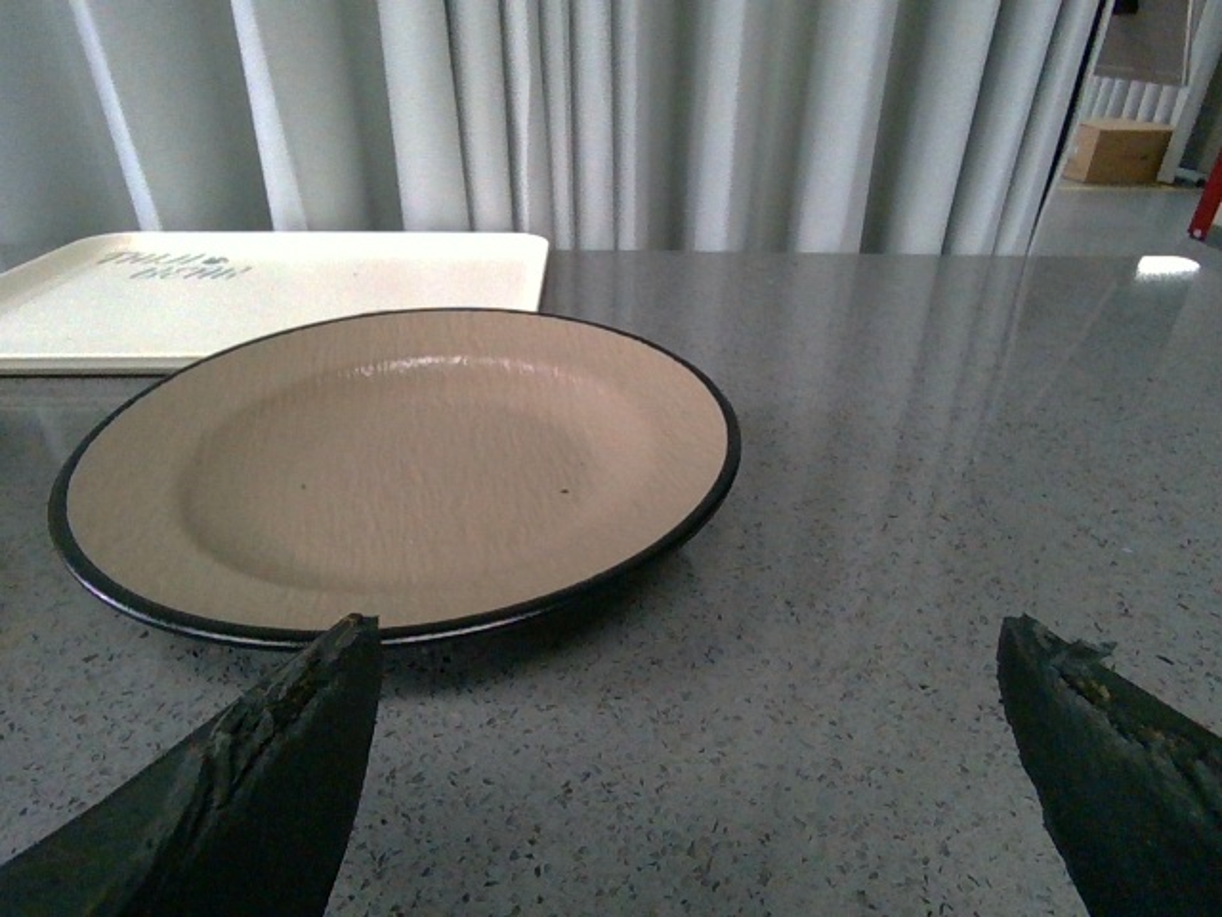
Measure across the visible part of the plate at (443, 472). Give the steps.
True size ≈ 21.2 cm
Edge pixels: (50, 502), (738, 453)
Apparent size = √((738 - 50)² + (502 - 453)²) = 690 px
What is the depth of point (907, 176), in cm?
65.0
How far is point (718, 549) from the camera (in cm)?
28.7
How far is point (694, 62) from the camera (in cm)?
60.4
